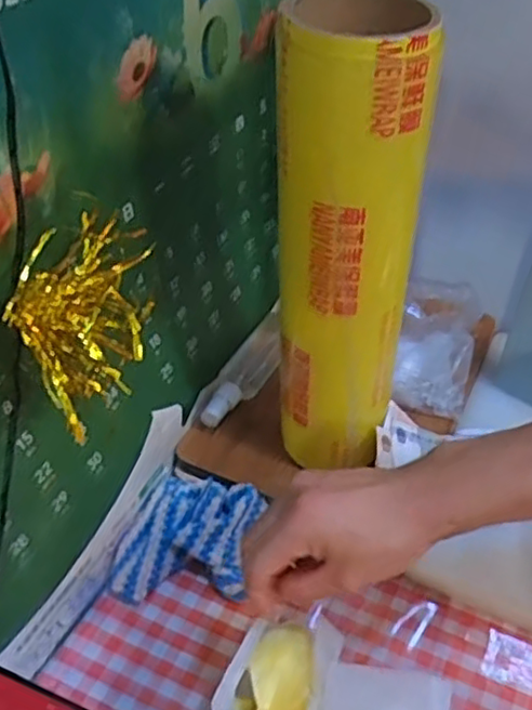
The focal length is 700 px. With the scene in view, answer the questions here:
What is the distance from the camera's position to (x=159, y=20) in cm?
46.4

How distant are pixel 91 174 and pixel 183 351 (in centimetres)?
19.2

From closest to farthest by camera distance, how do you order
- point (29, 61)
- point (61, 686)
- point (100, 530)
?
point (29, 61), point (61, 686), point (100, 530)

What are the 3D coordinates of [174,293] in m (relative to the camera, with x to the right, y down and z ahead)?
(-0.070, -0.048, 0.576)

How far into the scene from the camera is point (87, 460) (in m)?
0.522

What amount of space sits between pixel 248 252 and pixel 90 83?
10.56 inches

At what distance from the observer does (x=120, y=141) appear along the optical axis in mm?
468

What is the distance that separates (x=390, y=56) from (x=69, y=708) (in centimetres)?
39.1

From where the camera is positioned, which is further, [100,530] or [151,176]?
[100,530]

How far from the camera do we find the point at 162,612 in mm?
555

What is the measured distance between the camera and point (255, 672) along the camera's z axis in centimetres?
42.9

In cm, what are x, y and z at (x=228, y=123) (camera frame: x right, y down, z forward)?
(-2.7, -18.7, 58.1)

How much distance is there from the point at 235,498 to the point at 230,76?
337 millimetres

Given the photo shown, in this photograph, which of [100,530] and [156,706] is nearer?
[156,706]

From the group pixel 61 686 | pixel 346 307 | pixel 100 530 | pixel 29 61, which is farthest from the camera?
pixel 100 530

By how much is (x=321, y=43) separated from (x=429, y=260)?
0.411 metres

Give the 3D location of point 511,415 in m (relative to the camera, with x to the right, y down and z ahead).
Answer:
(0.252, 0.061, 0.682)

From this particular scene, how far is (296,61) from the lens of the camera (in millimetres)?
379

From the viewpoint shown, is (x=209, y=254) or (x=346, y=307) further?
(x=209, y=254)

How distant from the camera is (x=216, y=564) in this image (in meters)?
0.553

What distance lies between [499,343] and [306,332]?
31.7 cm

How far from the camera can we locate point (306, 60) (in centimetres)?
37.5

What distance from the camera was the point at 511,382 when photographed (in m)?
0.673
